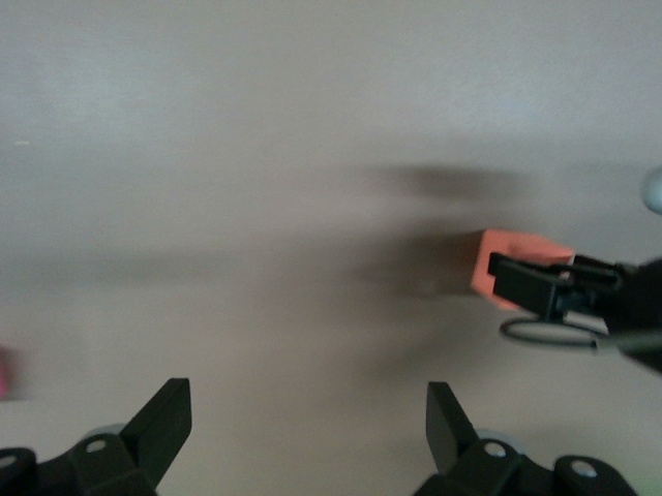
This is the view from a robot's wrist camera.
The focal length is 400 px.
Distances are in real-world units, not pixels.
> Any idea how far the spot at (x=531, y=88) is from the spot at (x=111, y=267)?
435 mm
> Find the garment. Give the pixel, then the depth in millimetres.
I don't see the garment anywhere in the frame.
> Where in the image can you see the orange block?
(x=502, y=244)
